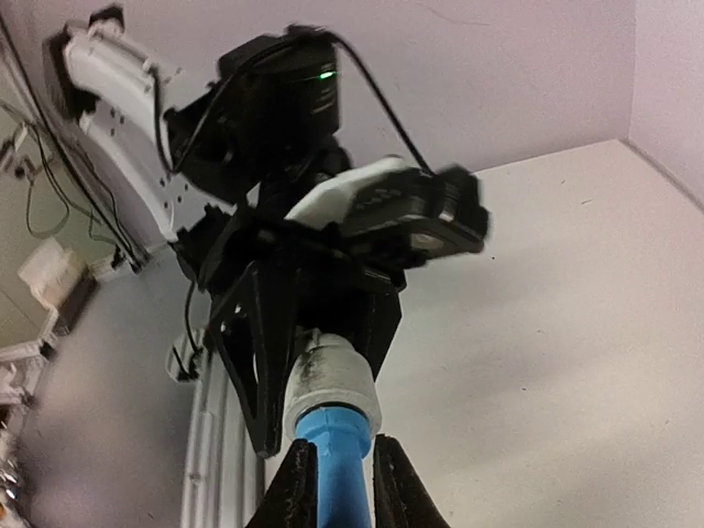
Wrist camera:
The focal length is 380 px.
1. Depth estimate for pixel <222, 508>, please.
Approximately 33.0 cm
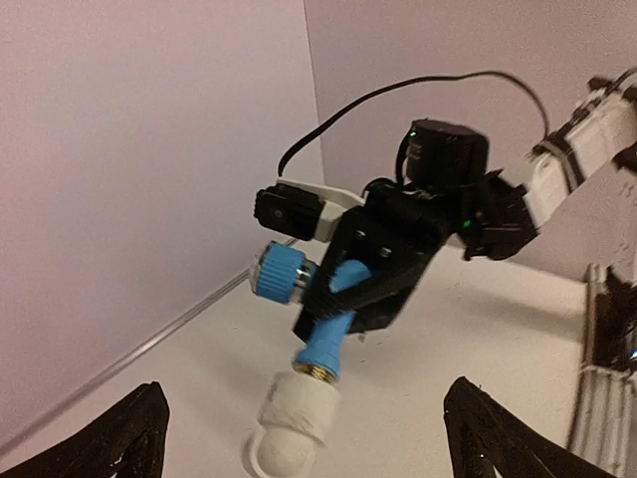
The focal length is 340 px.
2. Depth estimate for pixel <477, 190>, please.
Approximately 26.5 cm
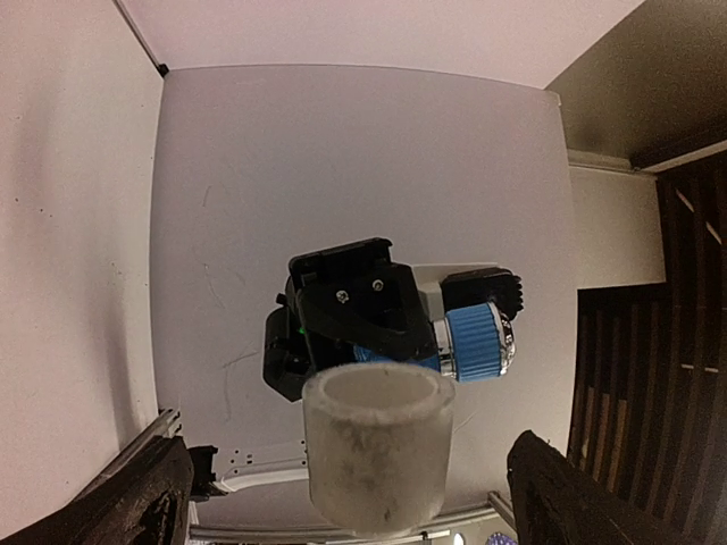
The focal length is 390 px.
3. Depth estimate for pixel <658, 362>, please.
Approximately 147.3 cm
